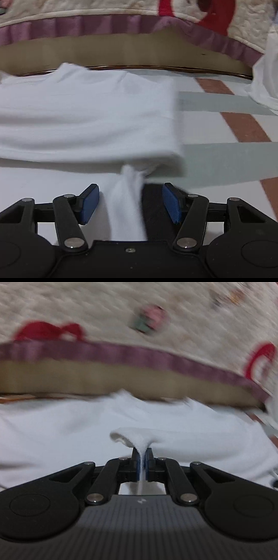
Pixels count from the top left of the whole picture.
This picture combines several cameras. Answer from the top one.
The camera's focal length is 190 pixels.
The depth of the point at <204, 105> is 307mm.
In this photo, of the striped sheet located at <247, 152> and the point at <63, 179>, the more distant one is the striped sheet located at <247, 152>.
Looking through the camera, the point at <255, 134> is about 263mm away.
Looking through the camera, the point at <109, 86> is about 296mm away.
